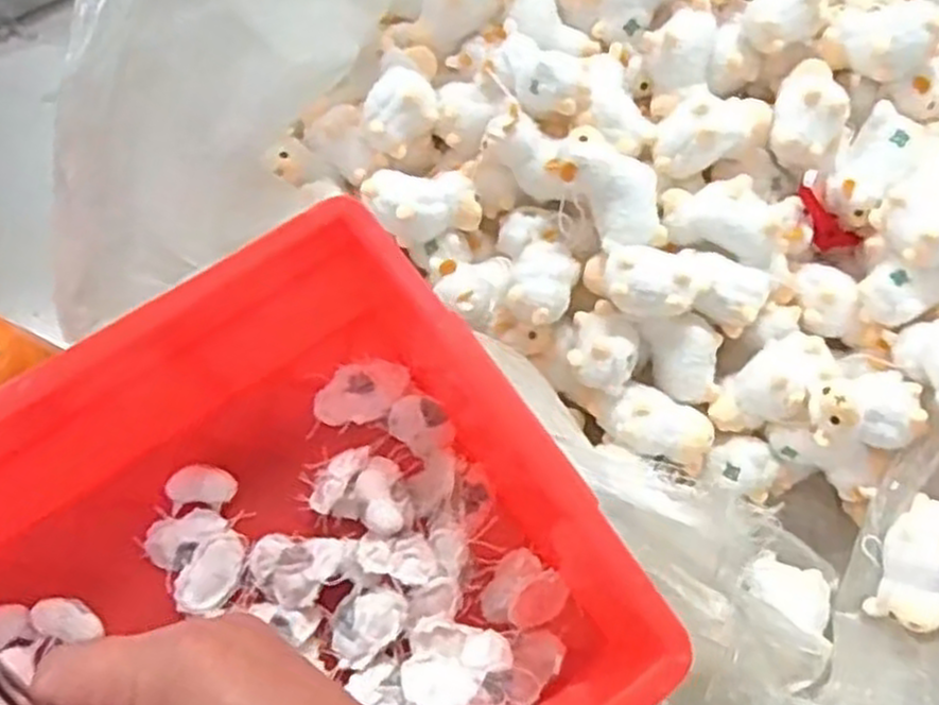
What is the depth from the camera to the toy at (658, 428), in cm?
80.5
